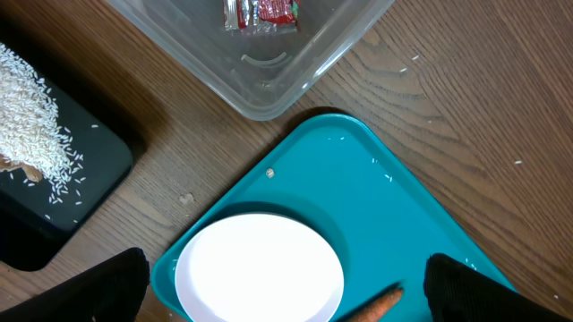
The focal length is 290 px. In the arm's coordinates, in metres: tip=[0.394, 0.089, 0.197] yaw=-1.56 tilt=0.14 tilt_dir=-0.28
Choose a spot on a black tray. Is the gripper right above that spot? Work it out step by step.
Black tray: at (34, 233)
Going straight down, the gripper lands at: (278, 131)
Offset right in the image ≈ -0.263 m
Offset up in the image ≈ -0.110 m
Image right, in the arm's axes = (cos(yaw), sin(yaw)) = (cos(-1.56), sin(-1.56)) = (0.011, -1.000)
Image up, in the arm's axes = (-sin(yaw), cos(yaw)) = (1.000, 0.011)
Move = offset right × image right + offset up × image up = -0.263 × (0.011, -1.000) + (-0.110) × (1.000, 0.011) = (-0.113, 0.262) m
Goal = tip + move = (0.394, 0.089) + (-0.113, 0.262) = (0.281, 0.351) m
Length of the move = √((-0.113)² + 0.262²) = 0.285 m
Lined up (within 0.02 m)? 0.285 ≥ 0.02, so no
